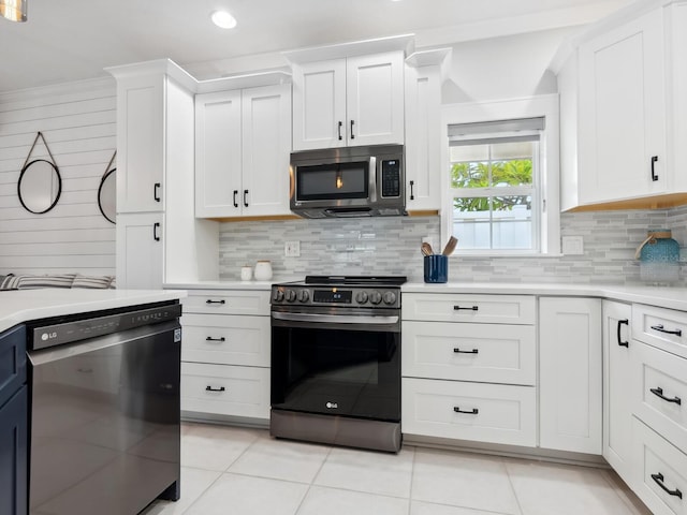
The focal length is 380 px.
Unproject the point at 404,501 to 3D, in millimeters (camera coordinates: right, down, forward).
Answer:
(272, 1095, 1689)

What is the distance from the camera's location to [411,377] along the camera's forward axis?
2141 millimetres

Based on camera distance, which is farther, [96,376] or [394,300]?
[394,300]

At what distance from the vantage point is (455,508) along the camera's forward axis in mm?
1643

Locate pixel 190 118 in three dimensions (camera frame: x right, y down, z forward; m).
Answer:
(-1.15, -1.05, 2.84)

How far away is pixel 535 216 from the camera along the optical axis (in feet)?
8.75

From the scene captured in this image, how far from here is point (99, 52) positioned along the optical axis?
3.03 meters

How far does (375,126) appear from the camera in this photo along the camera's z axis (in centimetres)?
249

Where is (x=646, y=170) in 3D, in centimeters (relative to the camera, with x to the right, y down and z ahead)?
(156, -45, 193)

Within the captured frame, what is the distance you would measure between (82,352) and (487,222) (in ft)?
8.22

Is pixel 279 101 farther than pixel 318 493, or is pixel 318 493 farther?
pixel 279 101

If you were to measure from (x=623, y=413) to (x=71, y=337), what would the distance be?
2.24 metres

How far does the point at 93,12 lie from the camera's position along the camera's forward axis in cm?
254

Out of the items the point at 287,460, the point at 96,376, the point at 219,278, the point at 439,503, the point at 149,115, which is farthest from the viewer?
the point at 219,278

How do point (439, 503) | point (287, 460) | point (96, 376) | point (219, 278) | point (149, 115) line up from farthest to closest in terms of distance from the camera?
point (219, 278)
point (149, 115)
point (287, 460)
point (439, 503)
point (96, 376)

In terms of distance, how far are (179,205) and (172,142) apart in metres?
0.44

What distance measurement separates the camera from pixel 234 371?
2.41m

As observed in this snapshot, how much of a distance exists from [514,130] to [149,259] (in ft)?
8.86

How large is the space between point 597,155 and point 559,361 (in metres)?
1.17

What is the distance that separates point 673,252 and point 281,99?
8.70ft

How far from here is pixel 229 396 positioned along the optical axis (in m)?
2.41

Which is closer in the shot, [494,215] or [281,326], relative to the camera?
[281,326]

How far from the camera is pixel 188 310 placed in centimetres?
249
